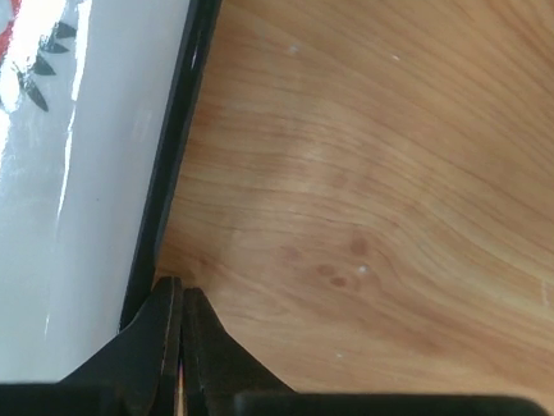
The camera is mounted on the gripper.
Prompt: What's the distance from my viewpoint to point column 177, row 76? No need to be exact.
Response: 0.13 m

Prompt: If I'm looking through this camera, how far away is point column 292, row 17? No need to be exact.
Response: 0.13 m

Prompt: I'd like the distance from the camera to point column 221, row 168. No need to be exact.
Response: 0.14 m

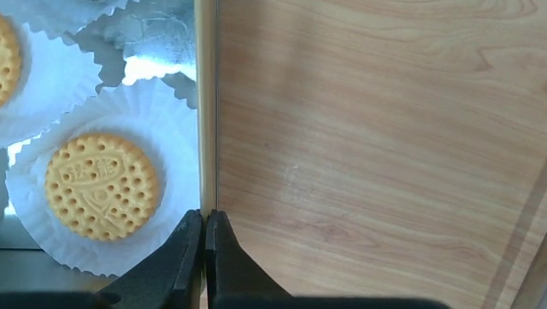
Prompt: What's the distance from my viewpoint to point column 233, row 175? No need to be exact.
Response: 0.19 m

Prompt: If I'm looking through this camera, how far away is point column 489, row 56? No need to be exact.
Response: 0.19 m

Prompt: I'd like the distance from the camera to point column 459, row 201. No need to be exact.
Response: 0.20 m

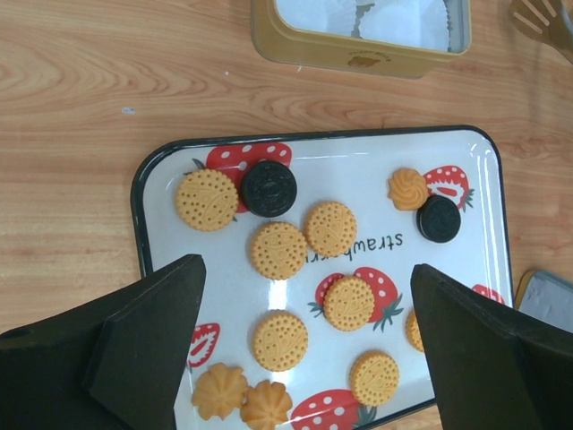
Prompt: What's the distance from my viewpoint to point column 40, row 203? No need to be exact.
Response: 0.28 m

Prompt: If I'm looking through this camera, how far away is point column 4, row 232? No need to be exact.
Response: 0.27 m

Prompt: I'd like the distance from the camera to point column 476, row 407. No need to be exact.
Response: 0.09 m

